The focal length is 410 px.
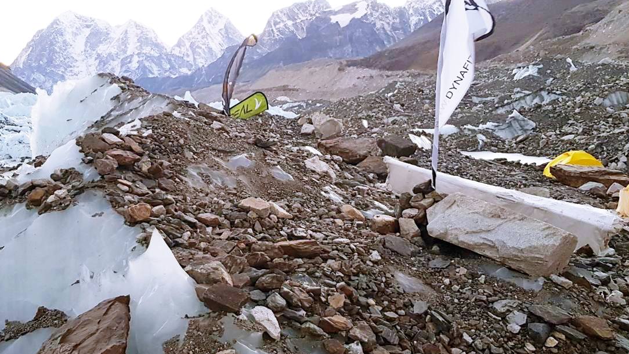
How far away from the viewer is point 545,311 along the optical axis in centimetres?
267

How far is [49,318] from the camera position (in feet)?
6.79

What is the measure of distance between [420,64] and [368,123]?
33.8m

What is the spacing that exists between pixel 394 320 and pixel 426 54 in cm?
4656

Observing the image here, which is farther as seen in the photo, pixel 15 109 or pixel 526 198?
pixel 15 109

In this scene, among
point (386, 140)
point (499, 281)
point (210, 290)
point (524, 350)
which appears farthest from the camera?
point (386, 140)

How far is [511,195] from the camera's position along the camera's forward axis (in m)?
4.35

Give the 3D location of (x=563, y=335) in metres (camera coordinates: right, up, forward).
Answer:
(1.41, -0.91, 2.55)

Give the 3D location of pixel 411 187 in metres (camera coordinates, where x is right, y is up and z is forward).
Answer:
(1.17, -0.12, 5.23)

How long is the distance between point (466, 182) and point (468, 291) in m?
2.16

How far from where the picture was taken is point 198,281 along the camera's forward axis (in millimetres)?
2171

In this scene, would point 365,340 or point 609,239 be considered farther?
point 609,239

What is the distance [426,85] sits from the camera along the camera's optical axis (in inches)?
689

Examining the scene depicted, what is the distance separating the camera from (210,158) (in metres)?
4.08

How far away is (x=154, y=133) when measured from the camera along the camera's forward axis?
390 centimetres

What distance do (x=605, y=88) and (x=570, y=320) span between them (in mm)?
10829

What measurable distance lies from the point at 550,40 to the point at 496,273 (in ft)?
115

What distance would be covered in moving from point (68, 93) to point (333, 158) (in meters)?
5.09

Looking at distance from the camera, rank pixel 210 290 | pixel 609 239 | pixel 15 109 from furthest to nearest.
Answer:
1. pixel 15 109
2. pixel 609 239
3. pixel 210 290

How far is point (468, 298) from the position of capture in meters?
2.81

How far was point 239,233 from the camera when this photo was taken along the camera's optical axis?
9.54 feet

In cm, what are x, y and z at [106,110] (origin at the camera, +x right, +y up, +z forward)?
(-337, 108, 622)

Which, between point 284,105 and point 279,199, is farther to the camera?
point 284,105
